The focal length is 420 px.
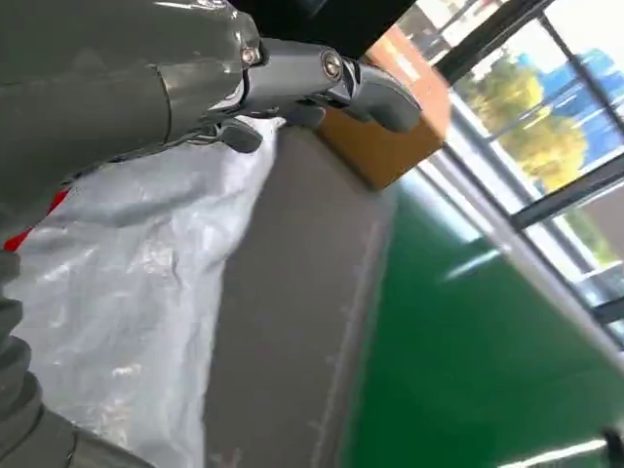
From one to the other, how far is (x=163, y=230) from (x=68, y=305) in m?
0.072

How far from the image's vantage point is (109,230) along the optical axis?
22.1 centimetres

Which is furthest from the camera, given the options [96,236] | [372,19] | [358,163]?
[358,163]

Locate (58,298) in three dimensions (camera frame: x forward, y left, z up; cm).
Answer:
(18.4, 11.2, -2.9)

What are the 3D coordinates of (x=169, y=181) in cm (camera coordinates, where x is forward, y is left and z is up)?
(27.1, 9.2, 3.4)

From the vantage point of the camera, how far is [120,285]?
0.208 metres

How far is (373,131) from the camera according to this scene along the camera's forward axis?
468 mm

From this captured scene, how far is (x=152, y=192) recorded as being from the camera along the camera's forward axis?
0.256 metres

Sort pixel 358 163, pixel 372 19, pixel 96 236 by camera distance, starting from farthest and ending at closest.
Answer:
pixel 358 163 > pixel 372 19 > pixel 96 236

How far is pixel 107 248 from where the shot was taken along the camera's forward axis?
215 mm

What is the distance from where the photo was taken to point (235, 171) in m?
0.325

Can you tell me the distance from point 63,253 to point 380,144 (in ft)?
1.168

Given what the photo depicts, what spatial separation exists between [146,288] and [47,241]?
0.050 m

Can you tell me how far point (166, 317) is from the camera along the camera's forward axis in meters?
0.214

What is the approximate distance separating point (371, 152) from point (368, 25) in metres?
0.161

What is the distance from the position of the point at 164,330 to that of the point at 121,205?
0.077 m

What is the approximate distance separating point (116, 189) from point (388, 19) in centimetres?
24.5

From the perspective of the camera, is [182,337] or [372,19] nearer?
[182,337]

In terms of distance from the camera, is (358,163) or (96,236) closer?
(96,236)

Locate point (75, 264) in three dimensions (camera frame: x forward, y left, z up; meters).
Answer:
(0.198, 0.112, -0.015)

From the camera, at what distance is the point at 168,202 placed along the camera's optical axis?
0.854 ft

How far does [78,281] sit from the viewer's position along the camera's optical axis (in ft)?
0.640
